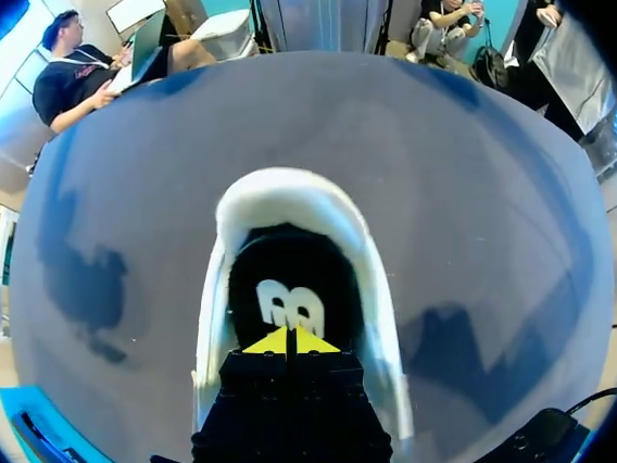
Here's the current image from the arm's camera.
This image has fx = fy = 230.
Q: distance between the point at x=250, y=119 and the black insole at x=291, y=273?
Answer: 20.3 centimeters
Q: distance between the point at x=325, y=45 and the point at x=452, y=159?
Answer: 50.4 centimeters
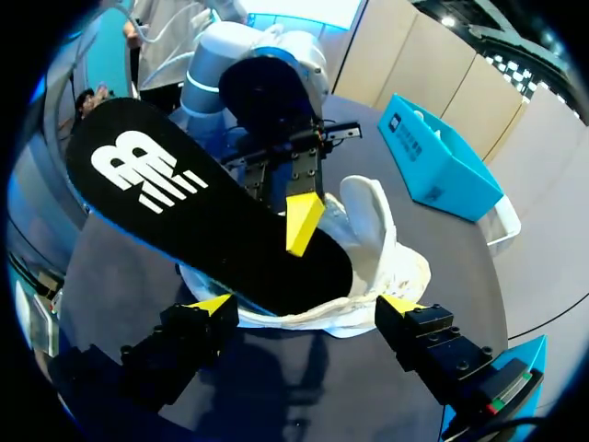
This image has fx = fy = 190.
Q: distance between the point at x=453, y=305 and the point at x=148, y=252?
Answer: 49.7 centimeters
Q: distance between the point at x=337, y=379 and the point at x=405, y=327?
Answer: 16.5 centimeters
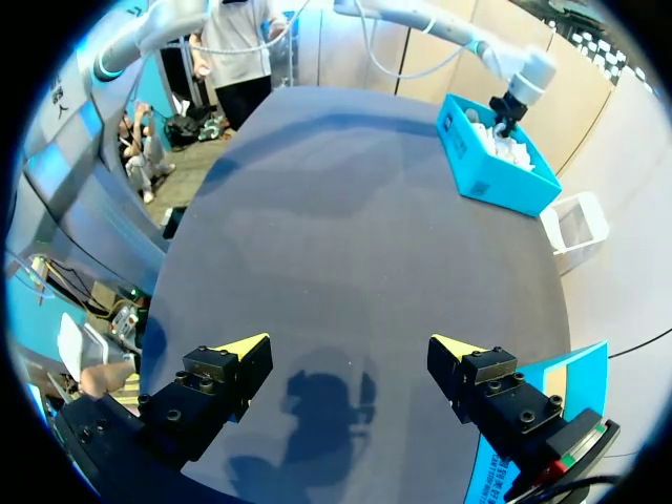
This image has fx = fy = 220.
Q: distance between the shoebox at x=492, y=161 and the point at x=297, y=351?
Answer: 52.4 centimeters
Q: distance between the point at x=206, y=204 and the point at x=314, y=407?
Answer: 46.1 centimeters
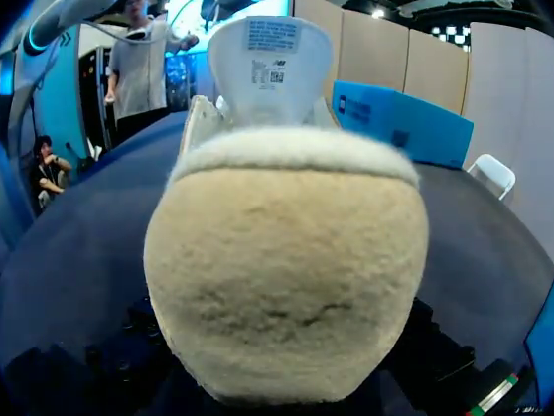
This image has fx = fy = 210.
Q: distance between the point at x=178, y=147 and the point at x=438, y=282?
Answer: 46.6 centimeters
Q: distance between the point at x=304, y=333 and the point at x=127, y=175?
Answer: 36.4 centimeters
